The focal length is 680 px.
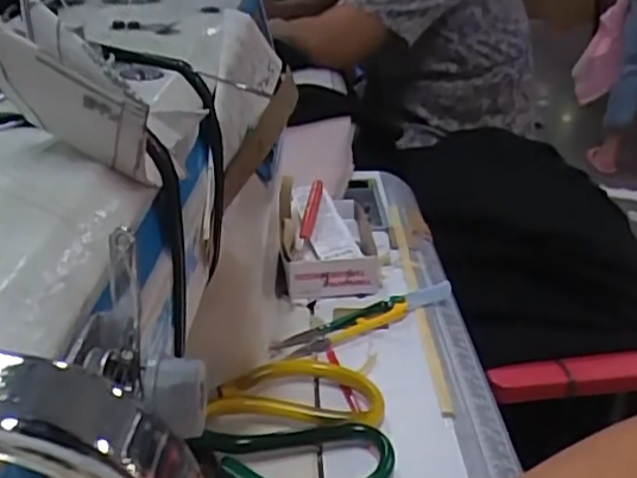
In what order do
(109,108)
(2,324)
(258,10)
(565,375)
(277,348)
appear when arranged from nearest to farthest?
(2,324), (109,108), (258,10), (277,348), (565,375)

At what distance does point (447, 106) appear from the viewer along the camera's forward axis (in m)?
1.24

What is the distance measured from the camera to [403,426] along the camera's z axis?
385mm

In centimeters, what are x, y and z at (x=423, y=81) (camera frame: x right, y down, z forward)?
(19.5, -29.2, 125.6)

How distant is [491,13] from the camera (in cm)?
122.9

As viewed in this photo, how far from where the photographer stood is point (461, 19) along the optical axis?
3.992 feet

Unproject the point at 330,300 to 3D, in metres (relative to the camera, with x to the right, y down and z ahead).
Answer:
(0.009, 0.046, 0.505)

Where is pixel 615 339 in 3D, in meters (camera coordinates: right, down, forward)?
(0.419, 0.142, 0.959)

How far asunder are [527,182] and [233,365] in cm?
70.6

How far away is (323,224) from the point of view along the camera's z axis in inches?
22.05

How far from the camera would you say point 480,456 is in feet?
1.24

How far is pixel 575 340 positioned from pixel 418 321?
1.869 feet

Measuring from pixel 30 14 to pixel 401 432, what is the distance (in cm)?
30.3

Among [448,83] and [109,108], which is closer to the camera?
[109,108]

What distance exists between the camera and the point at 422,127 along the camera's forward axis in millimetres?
1223

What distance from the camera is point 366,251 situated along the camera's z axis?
55.1 centimetres

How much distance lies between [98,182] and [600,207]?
1008mm

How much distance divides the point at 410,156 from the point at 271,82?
32.09 inches

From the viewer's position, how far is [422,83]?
1.26m

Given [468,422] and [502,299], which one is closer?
[468,422]

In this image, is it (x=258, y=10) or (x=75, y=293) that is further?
(x=258, y=10)

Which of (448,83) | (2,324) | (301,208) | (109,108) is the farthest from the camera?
(448,83)

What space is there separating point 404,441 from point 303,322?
128mm
